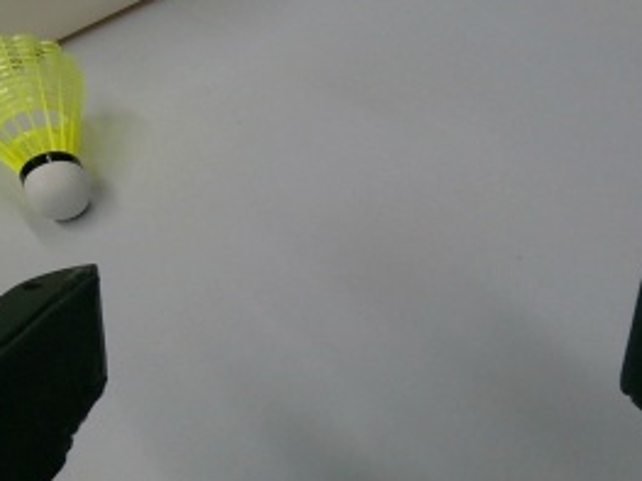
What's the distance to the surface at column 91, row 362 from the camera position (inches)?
roughly 2.8 in
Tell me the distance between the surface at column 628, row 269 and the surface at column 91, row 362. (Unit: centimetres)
roughly 18.2 cm
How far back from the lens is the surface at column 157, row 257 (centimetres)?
roughly 21.6 cm
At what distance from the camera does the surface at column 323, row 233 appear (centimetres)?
roughly 21.5 cm
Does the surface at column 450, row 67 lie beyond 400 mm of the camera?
no
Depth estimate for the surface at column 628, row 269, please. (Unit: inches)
roughly 7.4 in
